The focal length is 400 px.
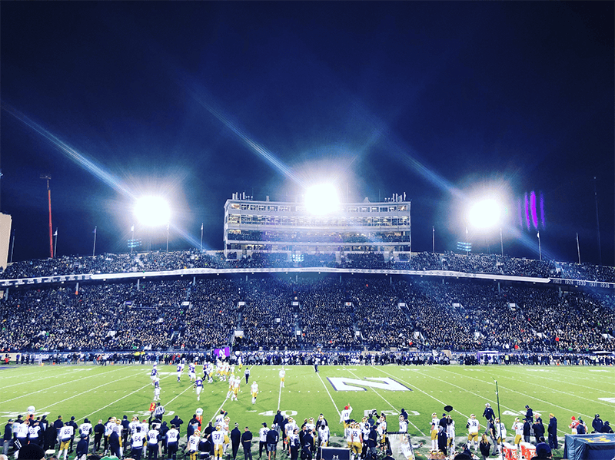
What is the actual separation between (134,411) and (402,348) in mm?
32841

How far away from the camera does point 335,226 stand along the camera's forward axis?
72.7m

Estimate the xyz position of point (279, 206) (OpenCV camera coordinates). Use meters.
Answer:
(-5.11, -4.20, 73.31)

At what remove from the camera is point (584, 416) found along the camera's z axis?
739 inches

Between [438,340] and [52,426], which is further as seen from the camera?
[438,340]

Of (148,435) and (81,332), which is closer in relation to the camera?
(148,435)

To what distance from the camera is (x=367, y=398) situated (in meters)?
22.7

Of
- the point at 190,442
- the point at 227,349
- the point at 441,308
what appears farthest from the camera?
the point at 441,308

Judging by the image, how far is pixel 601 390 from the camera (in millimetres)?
25234

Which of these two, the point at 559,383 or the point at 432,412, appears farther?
the point at 559,383

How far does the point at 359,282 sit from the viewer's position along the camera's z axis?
2478 inches

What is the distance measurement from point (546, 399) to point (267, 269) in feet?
138

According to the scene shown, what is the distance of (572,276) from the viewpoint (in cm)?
5747

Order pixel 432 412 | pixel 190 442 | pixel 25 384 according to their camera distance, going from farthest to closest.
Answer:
pixel 25 384 > pixel 432 412 > pixel 190 442

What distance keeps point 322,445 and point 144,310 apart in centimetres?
4559

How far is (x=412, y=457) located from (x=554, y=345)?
4239 cm

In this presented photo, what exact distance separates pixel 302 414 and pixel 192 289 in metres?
44.4

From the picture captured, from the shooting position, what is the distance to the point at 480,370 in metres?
35.6

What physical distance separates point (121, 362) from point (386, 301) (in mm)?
34144

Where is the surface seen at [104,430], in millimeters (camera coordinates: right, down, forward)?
(-7417, 7319, 14695)

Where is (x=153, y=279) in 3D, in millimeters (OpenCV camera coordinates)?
(-23708, 7568, 61969)

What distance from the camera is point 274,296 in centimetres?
5806

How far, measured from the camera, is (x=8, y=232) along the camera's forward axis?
60.1 m
